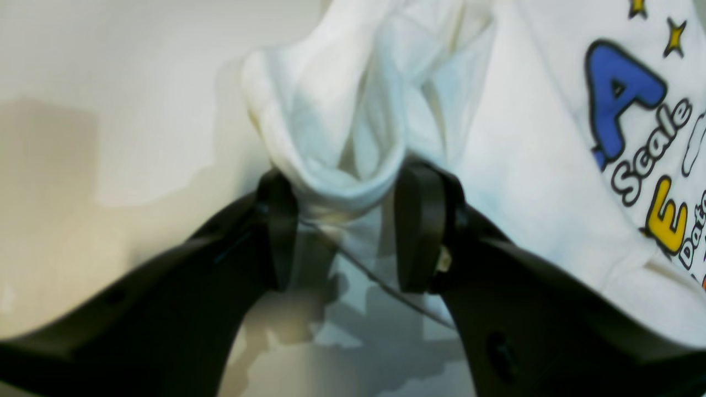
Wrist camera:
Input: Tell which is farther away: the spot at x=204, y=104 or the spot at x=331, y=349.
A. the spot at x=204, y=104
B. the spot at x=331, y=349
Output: B
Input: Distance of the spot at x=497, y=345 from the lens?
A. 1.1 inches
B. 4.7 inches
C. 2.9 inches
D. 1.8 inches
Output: C
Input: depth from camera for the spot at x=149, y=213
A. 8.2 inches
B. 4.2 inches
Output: B
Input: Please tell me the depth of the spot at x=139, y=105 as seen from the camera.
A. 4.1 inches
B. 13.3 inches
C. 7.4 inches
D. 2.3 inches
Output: A
